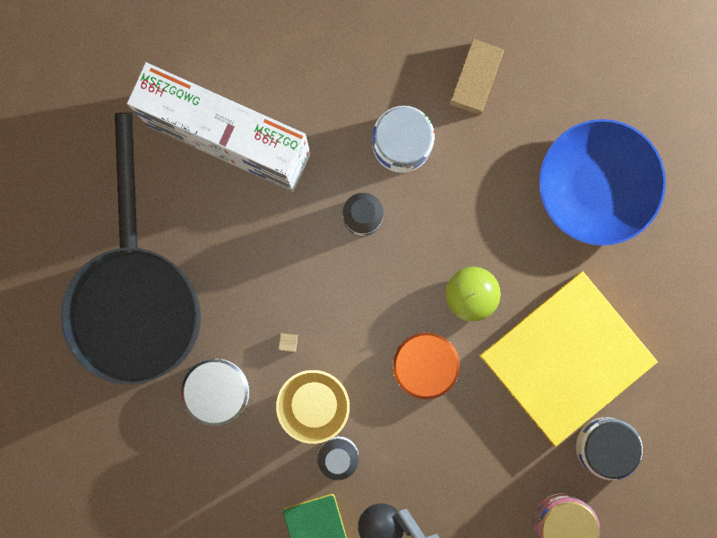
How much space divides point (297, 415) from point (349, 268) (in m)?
0.199

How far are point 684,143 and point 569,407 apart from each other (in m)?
0.372

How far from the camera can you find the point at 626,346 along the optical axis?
2902mm

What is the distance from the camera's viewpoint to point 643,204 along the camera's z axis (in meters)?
2.921

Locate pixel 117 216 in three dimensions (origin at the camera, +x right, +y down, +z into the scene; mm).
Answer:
(-309, -67, 2941)

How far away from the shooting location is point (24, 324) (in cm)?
293.6

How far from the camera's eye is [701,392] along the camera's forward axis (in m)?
2.933

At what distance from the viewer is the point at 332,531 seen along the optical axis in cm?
289.1

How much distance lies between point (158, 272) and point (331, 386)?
0.874 feet

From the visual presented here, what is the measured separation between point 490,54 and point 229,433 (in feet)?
1.922

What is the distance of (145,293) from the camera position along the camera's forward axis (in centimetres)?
293.3

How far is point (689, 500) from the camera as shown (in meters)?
2.929

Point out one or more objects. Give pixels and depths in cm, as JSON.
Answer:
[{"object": "cube", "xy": [288, 342], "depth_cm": 291.3}, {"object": "can", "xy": [214, 392], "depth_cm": 289.8}]

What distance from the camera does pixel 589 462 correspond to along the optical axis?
9.298 feet

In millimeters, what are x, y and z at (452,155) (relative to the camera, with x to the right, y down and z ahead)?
(120, -146, 2943)
